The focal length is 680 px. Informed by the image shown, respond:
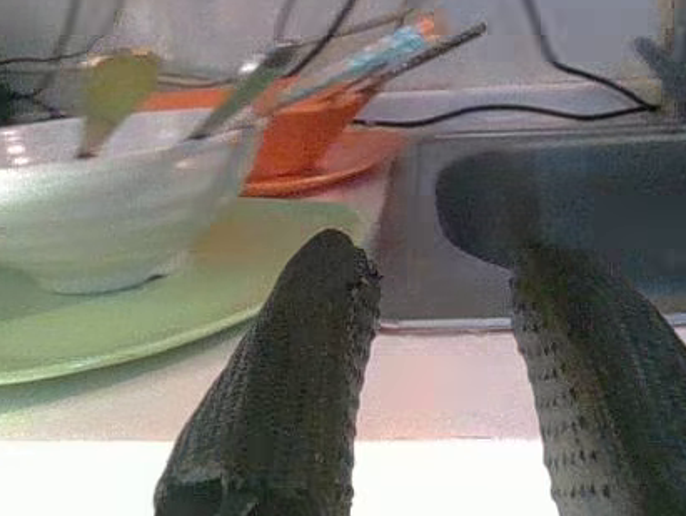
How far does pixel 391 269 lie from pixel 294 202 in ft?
0.34

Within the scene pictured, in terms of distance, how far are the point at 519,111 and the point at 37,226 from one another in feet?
1.67

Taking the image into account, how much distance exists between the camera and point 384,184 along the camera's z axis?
1.590 feet

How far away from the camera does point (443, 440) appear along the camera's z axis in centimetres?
19.5

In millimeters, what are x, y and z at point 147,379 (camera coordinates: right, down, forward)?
(-67, 42, 239)

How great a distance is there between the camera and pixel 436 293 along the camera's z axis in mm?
287

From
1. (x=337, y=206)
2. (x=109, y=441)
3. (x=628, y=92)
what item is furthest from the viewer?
(x=628, y=92)

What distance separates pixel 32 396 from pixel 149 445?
2.09 inches

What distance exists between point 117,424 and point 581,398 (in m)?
0.18

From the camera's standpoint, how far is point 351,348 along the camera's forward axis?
0.259 feet

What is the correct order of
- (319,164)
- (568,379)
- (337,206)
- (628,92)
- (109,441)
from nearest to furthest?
(568,379) < (109,441) < (337,206) < (319,164) < (628,92)

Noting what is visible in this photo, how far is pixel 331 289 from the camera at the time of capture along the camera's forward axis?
0.08 metres

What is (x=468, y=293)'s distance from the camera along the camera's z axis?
11.24 inches

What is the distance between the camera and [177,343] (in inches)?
9.74

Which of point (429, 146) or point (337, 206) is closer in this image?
point (337, 206)

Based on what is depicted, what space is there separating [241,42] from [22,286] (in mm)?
438

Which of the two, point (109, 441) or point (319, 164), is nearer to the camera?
point (109, 441)

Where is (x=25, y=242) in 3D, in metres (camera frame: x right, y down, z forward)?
(-0.123, -0.006, 0.271)

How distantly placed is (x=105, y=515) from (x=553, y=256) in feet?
0.60

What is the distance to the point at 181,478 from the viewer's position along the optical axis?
0.06 meters

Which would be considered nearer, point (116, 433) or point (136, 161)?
point (116, 433)

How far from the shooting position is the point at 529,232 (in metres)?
0.61

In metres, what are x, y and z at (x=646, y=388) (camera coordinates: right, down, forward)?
(0.030, 0.013, 0.064)
